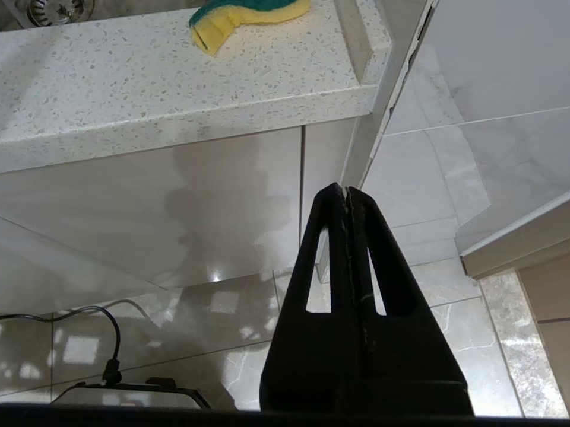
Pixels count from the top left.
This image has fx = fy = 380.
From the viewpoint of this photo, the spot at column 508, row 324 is 86 cm away.
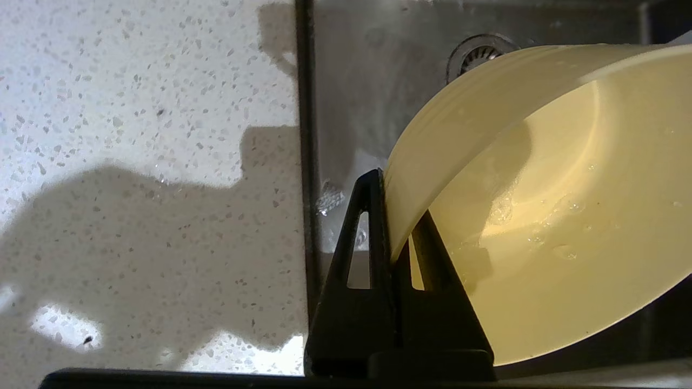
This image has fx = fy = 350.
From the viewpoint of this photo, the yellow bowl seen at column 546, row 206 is 15 cm away.
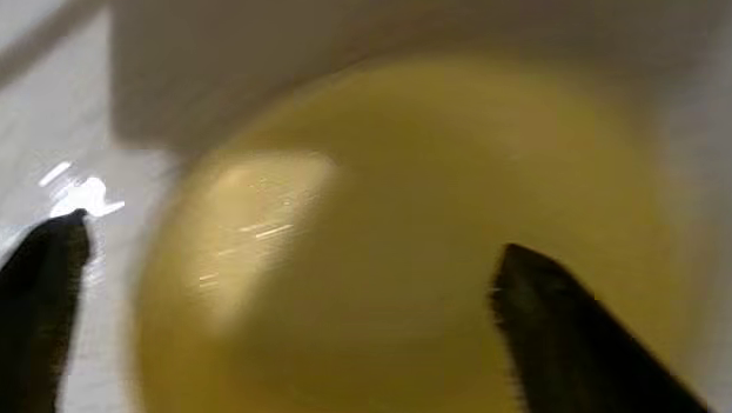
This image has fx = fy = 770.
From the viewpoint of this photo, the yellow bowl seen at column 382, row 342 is 21 cm away.
